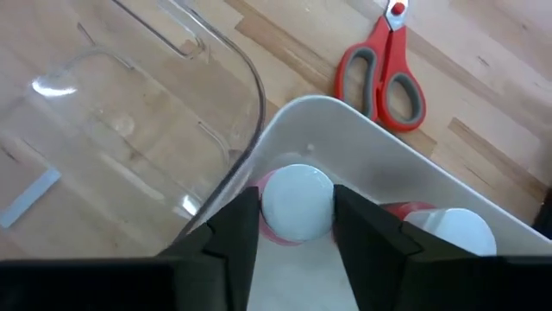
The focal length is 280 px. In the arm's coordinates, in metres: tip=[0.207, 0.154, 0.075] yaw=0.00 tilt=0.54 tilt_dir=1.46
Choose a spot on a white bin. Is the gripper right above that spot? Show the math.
White bin: at (344, 130)
Spot straight below the gripper: (301, 202)
Error right in the image ≈ 0.028 m
Error up in the image ≈ 0.037 m
Image right, in the arm's axes = (cos(yaw), sin(yaw)) = (cos(0.00), sin(0.00)) = (1.000, 0.000)
Image up, in the arm's axes = (-sin(yaw), cos(yaw)) = (0.000, 1.000)
Move = error right × image right + error up × image up = 0.028 × (1.000, 0.000) + 0.037 × (0.000, 1.000) = (0.028, 0.037) m
Target = tip + move = (0.207, 0.154) + (0.028, 0.037) = (0.235, 0.191) m
Distance to move = √(0.028² + 0.037²) = 0.046 m
Lined up (within 0.02 m)? 0.046 ≥ 0.02, so no
